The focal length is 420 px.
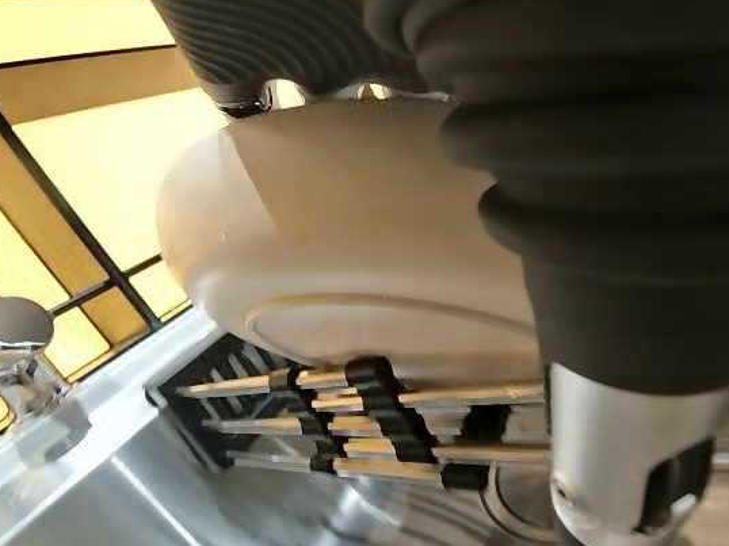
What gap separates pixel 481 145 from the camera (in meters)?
0.060

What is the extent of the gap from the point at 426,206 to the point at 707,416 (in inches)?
2.39

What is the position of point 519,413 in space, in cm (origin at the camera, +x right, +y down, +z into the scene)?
(6.5, 6.0, 17.8)

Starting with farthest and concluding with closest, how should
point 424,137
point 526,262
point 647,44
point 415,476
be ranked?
point 415,476, point 424,137, point 526,262, point 647,44

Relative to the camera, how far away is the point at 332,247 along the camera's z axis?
0.103 m

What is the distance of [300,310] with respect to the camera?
12.6 centimetres

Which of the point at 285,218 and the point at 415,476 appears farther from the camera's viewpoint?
the point at 415,476

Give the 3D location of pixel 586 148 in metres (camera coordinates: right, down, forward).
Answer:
(0.026, -0.015, 0.051)

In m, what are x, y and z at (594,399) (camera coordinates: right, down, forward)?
(0.037, 0.020, 0.069)

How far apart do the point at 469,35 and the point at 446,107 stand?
0.038 metres

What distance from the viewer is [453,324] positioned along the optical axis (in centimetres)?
11.5

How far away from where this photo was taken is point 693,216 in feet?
0.167

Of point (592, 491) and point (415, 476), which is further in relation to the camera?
point (415, 476)

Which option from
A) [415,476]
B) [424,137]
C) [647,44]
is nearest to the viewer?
[647,44]

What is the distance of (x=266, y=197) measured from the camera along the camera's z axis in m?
0.106

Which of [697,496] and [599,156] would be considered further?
[697,496]

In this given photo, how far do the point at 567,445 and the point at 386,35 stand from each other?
75 millimetres

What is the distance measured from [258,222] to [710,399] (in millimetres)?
96

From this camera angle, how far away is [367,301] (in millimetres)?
112

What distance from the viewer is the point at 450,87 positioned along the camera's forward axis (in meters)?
0.062

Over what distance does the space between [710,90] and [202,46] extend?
0.081m

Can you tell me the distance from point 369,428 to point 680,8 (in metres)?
0.175

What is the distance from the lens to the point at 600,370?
2.57 inches
